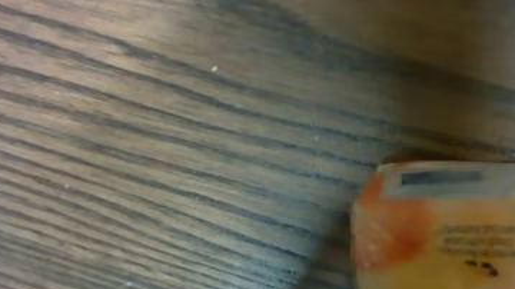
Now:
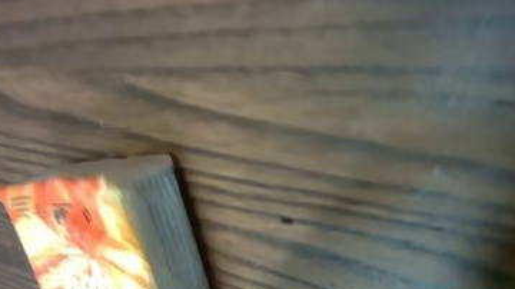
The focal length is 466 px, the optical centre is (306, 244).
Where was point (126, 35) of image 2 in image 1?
out of view
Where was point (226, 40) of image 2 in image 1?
out of view
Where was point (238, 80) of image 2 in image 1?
out of view
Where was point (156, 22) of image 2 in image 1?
out of view
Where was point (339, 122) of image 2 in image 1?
out of view
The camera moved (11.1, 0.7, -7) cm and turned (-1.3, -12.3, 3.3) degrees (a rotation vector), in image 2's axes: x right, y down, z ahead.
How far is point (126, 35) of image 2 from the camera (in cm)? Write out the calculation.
Match in image 1: out of view, so can't triangulate
Estimated depth ~ 11.9 cm
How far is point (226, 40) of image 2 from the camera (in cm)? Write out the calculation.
Match in image 1: out of view, so can't triangulate
Estimated depth ~ 10.7 cm
